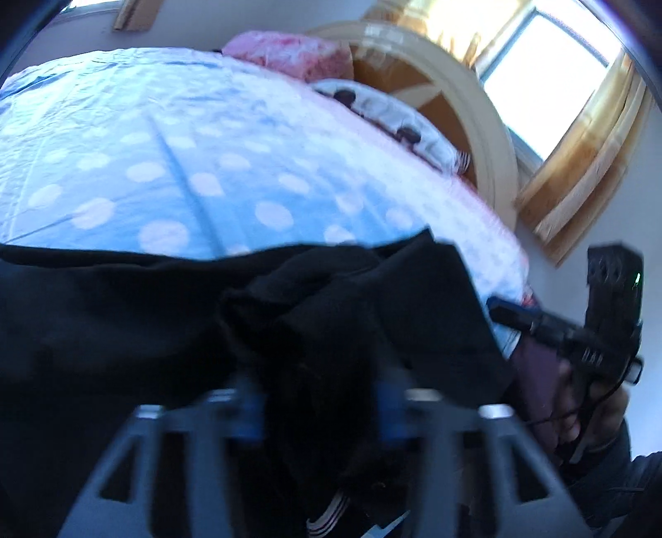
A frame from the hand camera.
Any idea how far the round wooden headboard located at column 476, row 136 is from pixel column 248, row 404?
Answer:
Straight line: 117.2 cm.
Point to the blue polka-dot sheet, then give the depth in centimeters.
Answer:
column 173, row 136, 18.7 cm
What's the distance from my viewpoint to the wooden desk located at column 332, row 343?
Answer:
No wooden desk in view, so I can't say.
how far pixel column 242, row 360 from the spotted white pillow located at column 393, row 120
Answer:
I'd say 85.8 cm.
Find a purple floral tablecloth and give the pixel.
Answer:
I can't spot any purple floral tablecloth.
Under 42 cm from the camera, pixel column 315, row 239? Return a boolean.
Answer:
true
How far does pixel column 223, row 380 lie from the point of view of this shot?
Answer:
The camera is 9.7 cm from pixel column 223, row 380.
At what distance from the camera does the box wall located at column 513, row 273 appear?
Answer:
I can't spot any box wall.
